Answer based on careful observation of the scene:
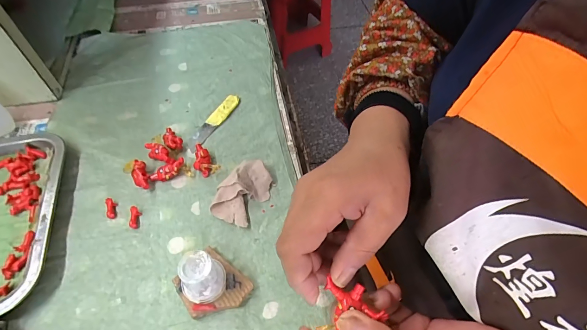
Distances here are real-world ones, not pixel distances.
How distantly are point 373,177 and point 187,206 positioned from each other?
0.710 feet

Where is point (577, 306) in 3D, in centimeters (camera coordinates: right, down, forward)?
(16.4, 8.2, 18.6)

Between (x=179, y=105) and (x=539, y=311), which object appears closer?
(x=539, y=311)

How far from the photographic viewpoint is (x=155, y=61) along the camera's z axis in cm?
47.9

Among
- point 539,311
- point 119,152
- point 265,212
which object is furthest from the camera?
point 119,152

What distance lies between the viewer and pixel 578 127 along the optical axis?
7.06 inches

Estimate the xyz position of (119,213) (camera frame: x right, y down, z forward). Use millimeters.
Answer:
(-187, 52, 346)

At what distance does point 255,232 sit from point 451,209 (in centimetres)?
19.0

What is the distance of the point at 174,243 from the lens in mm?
327

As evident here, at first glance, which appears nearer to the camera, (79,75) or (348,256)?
(348,256)

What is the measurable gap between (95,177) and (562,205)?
0.43 meters

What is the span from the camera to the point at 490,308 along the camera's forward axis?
0.23m

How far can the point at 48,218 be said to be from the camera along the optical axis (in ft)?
1.05

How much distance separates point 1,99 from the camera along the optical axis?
0.42 meters

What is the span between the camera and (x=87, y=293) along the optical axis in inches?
11.70

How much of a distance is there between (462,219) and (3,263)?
41.1 centimetres

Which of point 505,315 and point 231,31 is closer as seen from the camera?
point 505,315

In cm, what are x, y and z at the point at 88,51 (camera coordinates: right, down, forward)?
(-31.7, -17.6, 49.8)

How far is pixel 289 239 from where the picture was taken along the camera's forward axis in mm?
215

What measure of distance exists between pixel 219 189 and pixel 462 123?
0.24 meters

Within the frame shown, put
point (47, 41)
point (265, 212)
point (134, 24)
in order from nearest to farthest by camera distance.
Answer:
point (265, 212) → point (47, 41) → point (134, 24)

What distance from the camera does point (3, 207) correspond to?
1.126 ft
